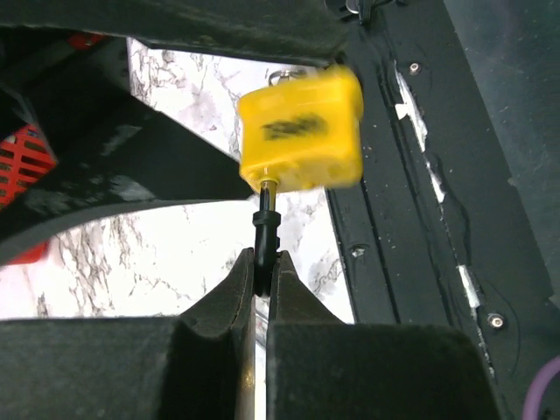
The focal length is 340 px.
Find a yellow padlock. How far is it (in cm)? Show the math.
Location: (300, 122)
Edges: (243, 130), (358, 128)
Span in pixels = √((358 - 243)² + (130 - 128)²) = 115 px
True span ≈ 4.4 cm
Distance = focal length · true span / span in pixels = 340 · 4.4 / 115 = 13.0 cm
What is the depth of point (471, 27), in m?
0.324
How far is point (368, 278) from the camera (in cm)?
31.9
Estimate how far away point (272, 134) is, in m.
0.125
